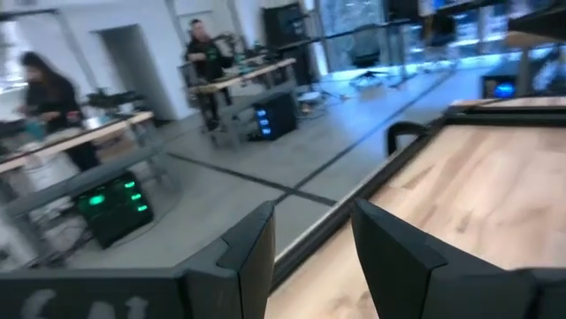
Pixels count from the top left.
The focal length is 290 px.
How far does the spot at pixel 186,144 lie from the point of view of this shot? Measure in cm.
466.0 cm or so.
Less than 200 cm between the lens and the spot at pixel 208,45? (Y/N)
N
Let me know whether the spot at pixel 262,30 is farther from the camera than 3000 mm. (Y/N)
Y
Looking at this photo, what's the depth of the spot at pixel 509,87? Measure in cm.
The spot at pixel 509,87 sits about 225.4 cm away.
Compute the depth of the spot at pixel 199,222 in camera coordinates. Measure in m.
Depth: 2.295 m.
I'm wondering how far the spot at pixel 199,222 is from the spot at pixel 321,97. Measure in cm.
It's about 309.9 cm.
